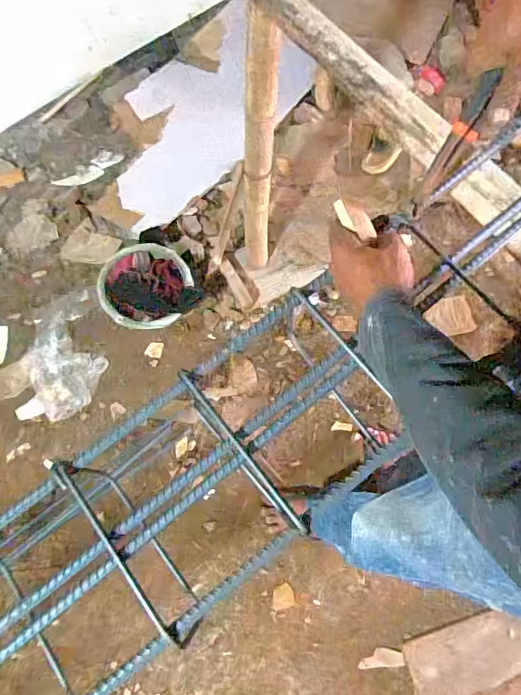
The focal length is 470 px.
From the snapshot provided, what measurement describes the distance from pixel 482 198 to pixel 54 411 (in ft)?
3.828

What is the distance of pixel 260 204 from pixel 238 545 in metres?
0.835

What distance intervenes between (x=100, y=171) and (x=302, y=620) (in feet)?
4.893

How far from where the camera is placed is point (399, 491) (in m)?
0.726

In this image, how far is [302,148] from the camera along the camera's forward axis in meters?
1.592

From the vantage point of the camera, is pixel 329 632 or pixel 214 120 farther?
pixel 214 120

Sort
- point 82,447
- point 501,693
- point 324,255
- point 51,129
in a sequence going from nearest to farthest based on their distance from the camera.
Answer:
1. point 501,693
2. point 82,447
3. point 324,255
4. point 51,129

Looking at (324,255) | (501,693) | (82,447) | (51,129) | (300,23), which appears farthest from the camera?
(51,129)

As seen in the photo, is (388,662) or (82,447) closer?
(388,662)

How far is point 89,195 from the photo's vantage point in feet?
5.129

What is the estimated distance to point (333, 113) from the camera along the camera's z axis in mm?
1650

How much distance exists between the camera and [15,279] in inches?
58.12

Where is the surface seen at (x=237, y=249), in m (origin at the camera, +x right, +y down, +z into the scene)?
(-0.071, -0.296, 1.417)

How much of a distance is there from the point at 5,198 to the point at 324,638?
5.170 feet

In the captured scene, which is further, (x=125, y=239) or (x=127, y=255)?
(x=125, y=239)

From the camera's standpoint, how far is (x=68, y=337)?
54.76 inches

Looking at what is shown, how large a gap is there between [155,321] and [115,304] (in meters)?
0.110

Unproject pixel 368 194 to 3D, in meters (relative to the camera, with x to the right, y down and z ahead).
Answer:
(0.357, -0.503, 1.540)

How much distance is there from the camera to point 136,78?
1724mm

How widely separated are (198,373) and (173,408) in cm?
80.1

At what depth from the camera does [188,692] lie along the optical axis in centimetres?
101.4

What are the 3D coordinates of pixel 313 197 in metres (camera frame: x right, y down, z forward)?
(0.173, -0.493, 1.532)

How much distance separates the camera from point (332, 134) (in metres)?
1.637
